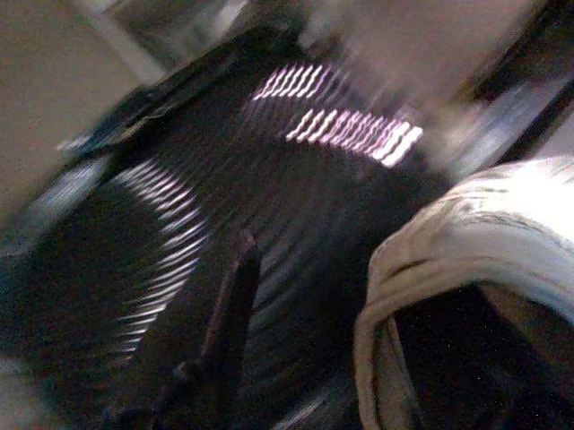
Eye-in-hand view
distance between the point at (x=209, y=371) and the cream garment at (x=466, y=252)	5.3 cm
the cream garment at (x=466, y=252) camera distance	7.2 cm
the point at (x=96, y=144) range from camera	39.2 cm
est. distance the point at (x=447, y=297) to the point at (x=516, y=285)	1.2 cm
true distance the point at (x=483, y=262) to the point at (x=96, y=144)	41.6 cm
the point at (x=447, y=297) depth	7.2 cm
